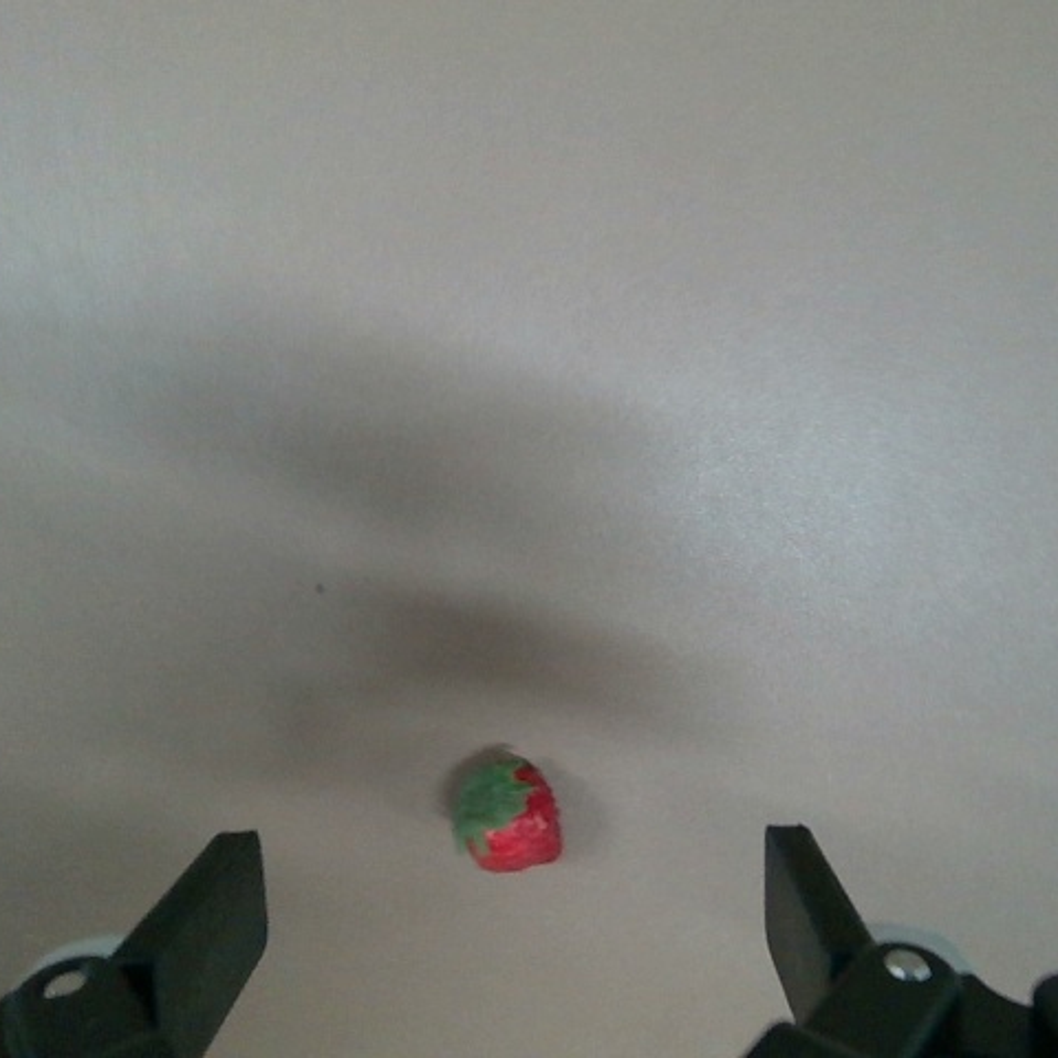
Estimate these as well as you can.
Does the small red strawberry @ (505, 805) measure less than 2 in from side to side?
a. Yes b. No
a
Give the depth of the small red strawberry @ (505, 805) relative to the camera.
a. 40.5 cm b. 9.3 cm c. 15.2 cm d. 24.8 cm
d
